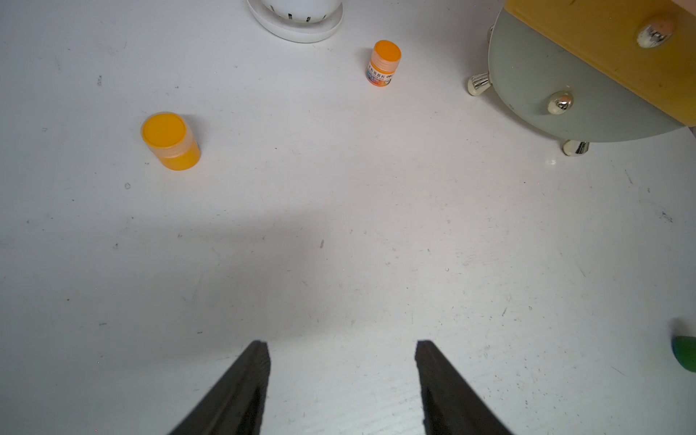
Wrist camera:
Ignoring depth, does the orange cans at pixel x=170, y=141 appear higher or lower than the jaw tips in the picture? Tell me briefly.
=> In the picture, the orange cans at pixel x=170, y=141 appears higher than the jaw tips.
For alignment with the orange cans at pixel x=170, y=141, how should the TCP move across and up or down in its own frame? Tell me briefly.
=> Go 0.134 m to the left and 0.048 m up.
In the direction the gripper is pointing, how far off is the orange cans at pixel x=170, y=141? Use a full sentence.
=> Counting only the direction the gripper points, the orange cans at pixel x=170, y=141 are ahead of the jaw tips by 0.131 m.
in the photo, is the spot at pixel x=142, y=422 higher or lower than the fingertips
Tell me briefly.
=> The spot at pixel x=142, y=422 is lower in the photo.
